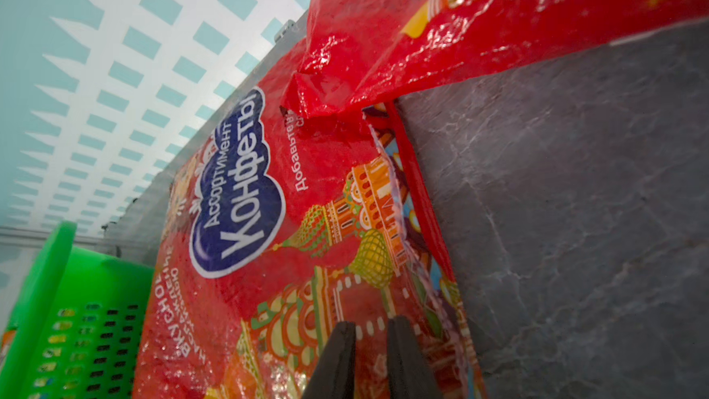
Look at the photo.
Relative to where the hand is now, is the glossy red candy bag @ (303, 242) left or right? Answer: left
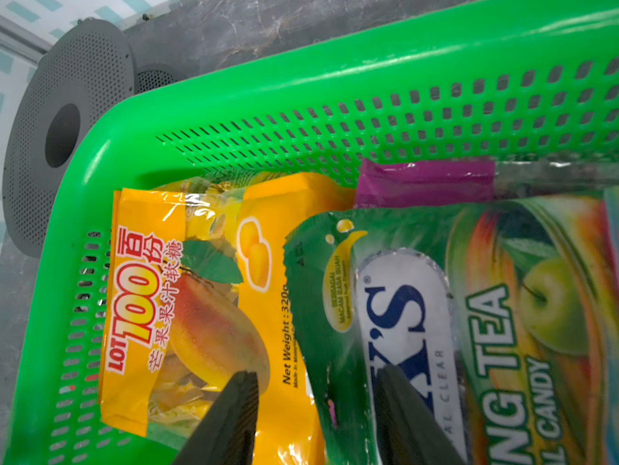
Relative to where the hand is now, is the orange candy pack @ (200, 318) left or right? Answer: left
